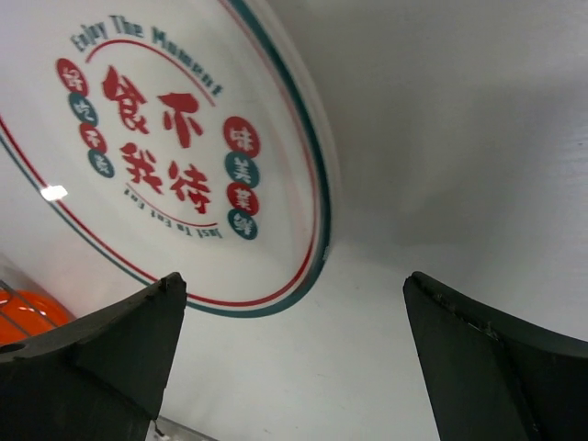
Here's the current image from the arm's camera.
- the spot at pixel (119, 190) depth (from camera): 0.224 m.
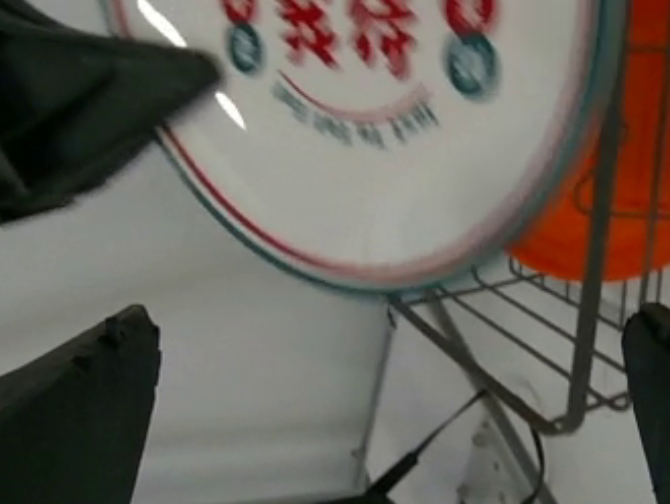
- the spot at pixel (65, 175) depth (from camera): 0.291 m.
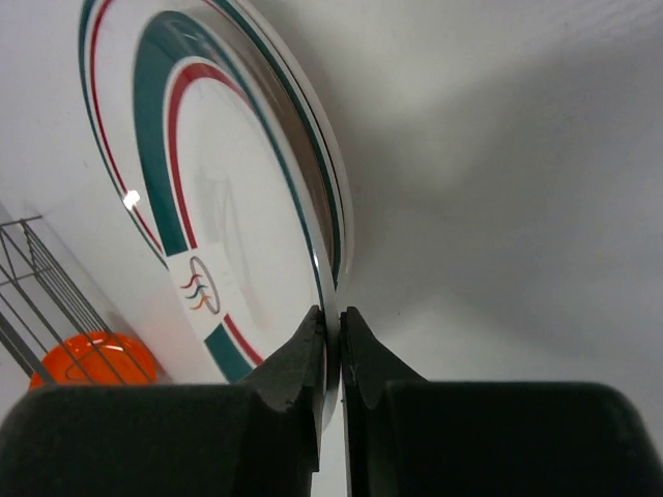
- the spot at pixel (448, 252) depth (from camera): 0.170 m.
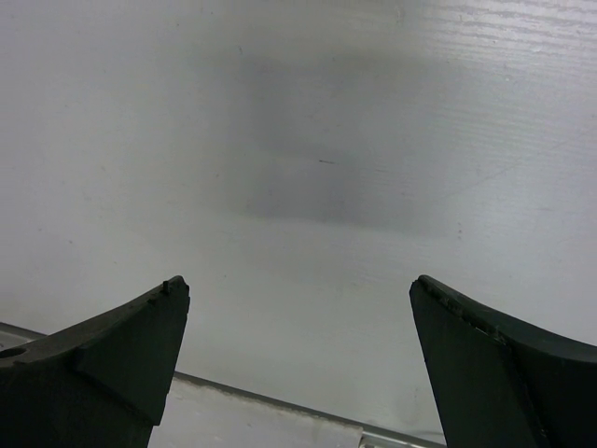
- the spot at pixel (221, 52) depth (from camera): 0.208 m.
